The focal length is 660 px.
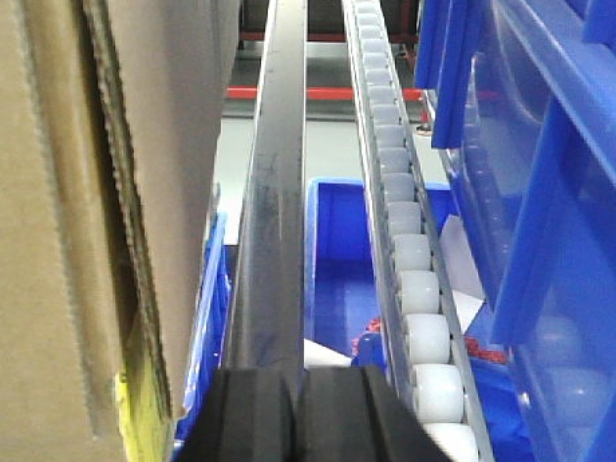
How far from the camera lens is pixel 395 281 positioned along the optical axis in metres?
0.425

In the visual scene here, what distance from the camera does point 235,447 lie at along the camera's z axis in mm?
85

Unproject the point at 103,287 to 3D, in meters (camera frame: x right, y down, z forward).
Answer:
(-0.048, 0.013, 0.154)

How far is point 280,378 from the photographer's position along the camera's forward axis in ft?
0.339

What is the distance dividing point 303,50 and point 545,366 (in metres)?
0.409

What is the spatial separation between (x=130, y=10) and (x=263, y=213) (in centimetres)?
25.1

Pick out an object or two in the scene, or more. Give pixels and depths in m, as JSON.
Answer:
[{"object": "dark metal rail", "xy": [275, 201], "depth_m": 0.413}, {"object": "roller track", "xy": [401, 256], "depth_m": 0.430}, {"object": "box", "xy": [7, 189], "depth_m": 0.135}]

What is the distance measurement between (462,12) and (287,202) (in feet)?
0.576

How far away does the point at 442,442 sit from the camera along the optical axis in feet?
1.108

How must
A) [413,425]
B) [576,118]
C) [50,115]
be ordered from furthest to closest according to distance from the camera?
1. [576,118]
2. [50,115]
3. [413,425]

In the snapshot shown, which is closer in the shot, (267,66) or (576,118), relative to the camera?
(576,118)

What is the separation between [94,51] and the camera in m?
0.139

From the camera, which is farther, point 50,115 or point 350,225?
point 350,225

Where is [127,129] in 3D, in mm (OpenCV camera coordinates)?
(-41, -23, 150)

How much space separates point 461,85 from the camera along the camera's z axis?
0.467 m

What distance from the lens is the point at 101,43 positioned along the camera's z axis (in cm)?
13.9

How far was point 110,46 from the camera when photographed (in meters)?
0.141

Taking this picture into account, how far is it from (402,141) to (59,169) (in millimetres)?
430
